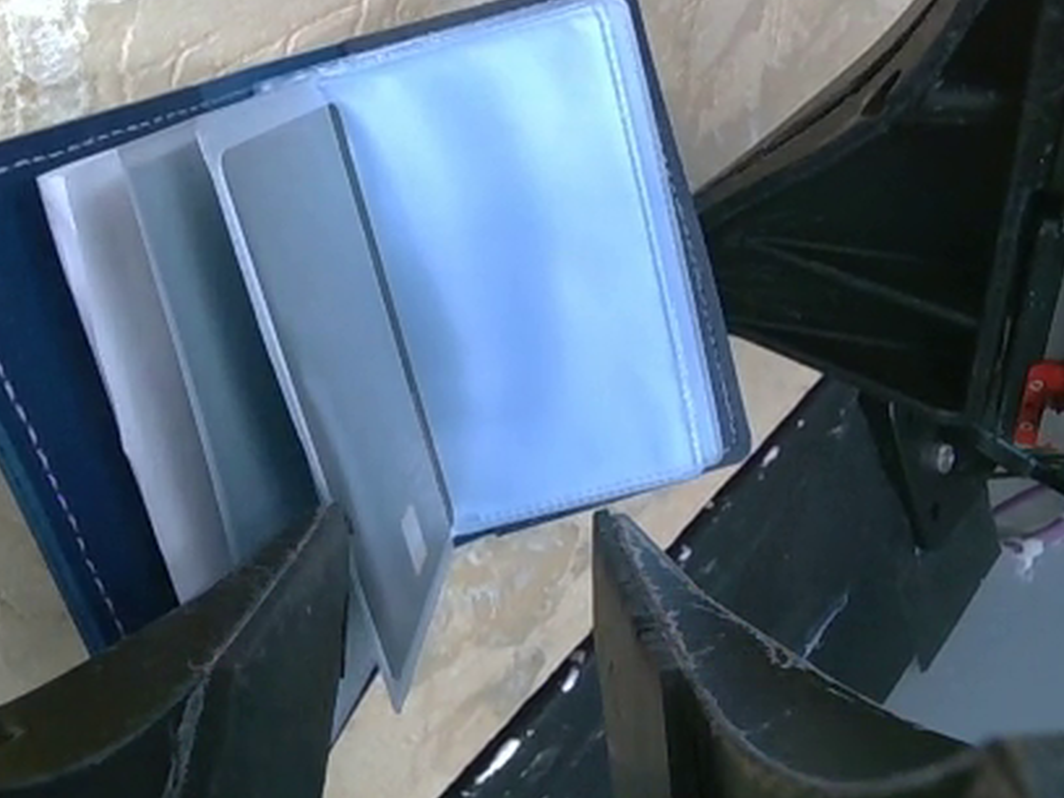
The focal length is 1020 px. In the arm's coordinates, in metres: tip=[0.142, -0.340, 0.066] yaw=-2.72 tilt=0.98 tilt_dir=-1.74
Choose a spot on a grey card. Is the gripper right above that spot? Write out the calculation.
Grey card: pixel (337, 355)
Spot straight below the gripper: (381, 504)
Offset right in the image ~ -0.007 m
Offset up in the image ~ 0.024 m
Image right, in the arm's axes = (cos(yaw), sin(yaw)) = (cos(-2.72), sin(-2.72)) = (-0.912, -0.409)
Image up, in the arm's axes = (-sin(yaw), cos(yaw)) = (0.409, -0.912)
Move = offset right * image right + offset up * image up = -0.007 * (-0.912, -0.409) + 0.024 * (0.409, -0.912) = (0.016, -0.019) m
New position = tip + move = (0.142, -0.340) + (0.016, -0.019) = (0.158, -0.359) m
Length of the move = sqrt(0.016**2 + (-0.019)**2) = 0.025 m
Lined up (within 0.02 m)? 0.025 >= 0.02, so no
